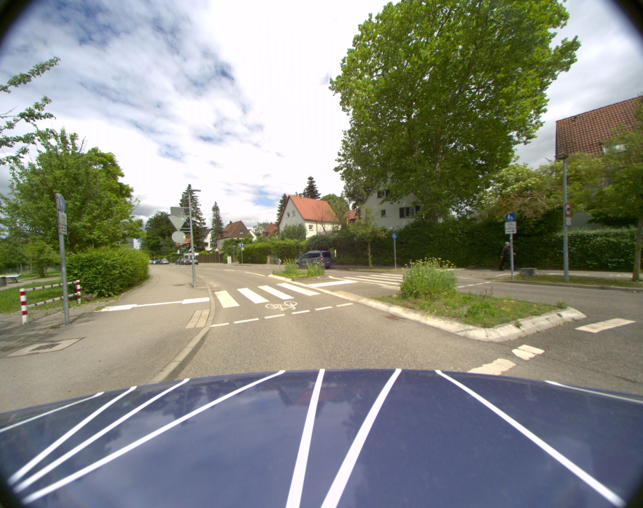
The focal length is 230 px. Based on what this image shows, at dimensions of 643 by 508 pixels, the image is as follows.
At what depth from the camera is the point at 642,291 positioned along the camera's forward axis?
304 inches

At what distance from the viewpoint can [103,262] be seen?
29.9 feet

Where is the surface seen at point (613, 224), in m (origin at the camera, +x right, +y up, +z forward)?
(17.60, 1.92, 13.67)

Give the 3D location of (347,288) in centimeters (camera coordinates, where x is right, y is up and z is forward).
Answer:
(114, -148, 1034)

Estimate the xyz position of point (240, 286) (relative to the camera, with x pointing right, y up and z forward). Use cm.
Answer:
(-468, -169, 1286)

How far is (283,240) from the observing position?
37.4m

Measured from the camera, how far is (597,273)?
1177 centimetres

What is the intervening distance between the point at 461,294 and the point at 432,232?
9.68 metres

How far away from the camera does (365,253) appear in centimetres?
2136

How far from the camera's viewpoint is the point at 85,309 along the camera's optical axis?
26.8 feet

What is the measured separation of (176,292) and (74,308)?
3.42 m

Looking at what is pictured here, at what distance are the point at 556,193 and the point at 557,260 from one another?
3917 millimetres

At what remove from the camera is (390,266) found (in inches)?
786

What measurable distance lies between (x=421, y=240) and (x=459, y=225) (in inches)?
106

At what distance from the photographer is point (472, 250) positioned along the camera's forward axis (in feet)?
50.8

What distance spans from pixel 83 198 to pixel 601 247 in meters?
25.3

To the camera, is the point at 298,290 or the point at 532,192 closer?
the point at 298,290

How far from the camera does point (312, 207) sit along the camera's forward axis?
4234 centimetres

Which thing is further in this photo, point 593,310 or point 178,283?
point 178,283

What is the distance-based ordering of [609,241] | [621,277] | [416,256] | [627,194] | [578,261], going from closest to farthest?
[627,194], [621,277], [609,241], [578,261], [416,256]

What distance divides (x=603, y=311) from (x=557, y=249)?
921cm

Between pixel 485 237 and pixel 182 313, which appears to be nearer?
pixel 182 313

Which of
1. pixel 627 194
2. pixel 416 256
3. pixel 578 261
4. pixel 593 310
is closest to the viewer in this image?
pixel 593 310
